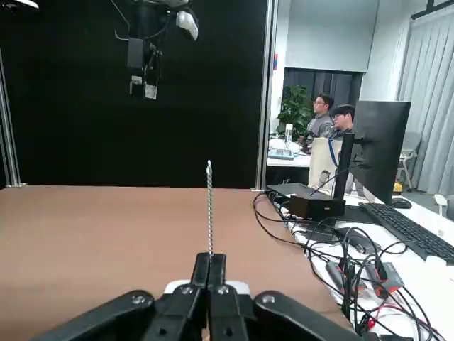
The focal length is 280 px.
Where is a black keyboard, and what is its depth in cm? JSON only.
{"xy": [430, 245], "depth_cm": 84.5}
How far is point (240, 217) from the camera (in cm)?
102.3
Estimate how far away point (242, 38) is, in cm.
118.7
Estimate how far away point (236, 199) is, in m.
1.21
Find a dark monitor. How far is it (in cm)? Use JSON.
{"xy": [380, 121], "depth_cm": 94.4}
